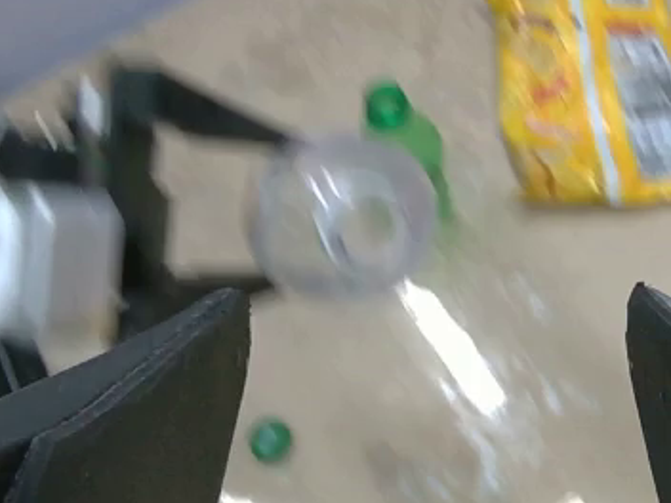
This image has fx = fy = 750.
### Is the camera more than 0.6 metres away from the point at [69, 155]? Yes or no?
no

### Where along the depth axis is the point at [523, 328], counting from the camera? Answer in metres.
roughly 0.553 metres

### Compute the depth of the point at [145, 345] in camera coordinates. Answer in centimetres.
roughly 11.6 centimetres

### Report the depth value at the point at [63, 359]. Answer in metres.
roughly 0.630 metres

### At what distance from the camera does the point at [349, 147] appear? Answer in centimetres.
roughly 29.3 centimetres

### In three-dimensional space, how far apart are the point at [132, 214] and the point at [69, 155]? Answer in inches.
roughly 1.4 inches

